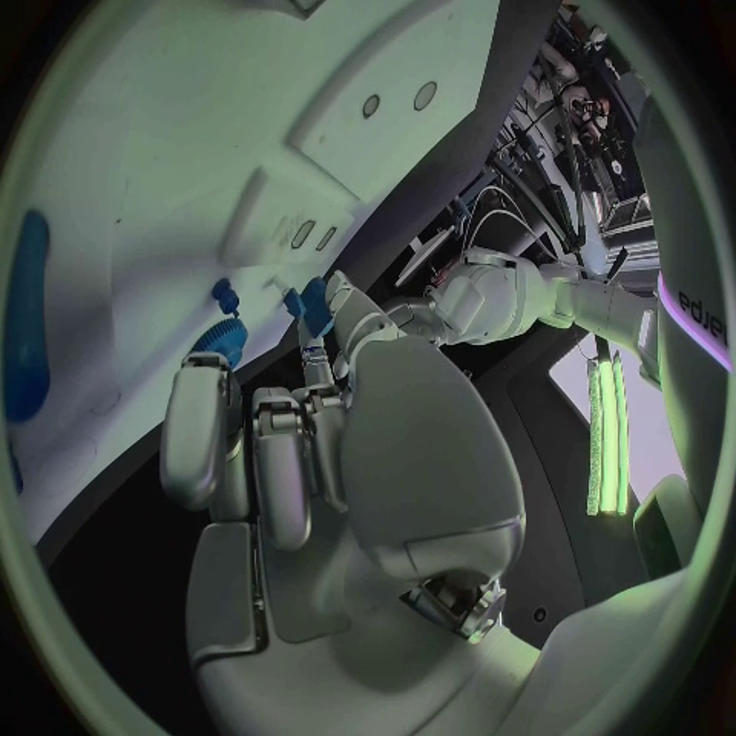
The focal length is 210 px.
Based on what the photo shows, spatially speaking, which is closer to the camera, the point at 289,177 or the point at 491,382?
the point at 289,177

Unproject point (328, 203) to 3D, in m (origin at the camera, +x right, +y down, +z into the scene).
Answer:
(-0.025, -0.100, 0.138)

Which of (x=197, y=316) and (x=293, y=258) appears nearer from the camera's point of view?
(x=197, y=316)

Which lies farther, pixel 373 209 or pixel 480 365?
pixel 480 365

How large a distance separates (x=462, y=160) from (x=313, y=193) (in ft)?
1.09

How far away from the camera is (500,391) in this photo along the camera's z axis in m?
2.31

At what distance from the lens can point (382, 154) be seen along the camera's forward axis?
12.7 cm

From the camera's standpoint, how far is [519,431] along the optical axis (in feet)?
5.60

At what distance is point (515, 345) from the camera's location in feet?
8.27

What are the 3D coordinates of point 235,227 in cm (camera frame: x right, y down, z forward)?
(-6.9, -6.1, 9.1)

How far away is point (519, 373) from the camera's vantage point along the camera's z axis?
2.19m

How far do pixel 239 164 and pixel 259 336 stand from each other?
20.8 cm

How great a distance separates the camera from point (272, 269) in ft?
0.53

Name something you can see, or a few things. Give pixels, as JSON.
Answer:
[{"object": "small blue block", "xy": [313, 302]}]

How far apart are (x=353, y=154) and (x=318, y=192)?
1.26 inches

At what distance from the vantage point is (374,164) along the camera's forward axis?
0.438ft

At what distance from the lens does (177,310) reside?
97 mm
